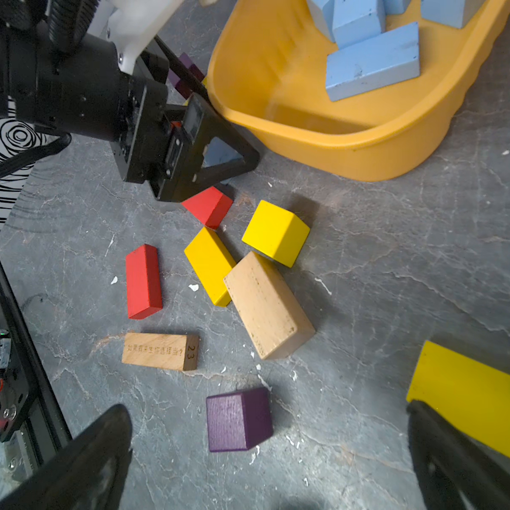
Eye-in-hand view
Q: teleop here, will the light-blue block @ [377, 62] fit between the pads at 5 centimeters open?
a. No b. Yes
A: b
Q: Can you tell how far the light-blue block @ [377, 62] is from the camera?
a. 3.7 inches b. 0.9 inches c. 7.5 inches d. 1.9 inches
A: c
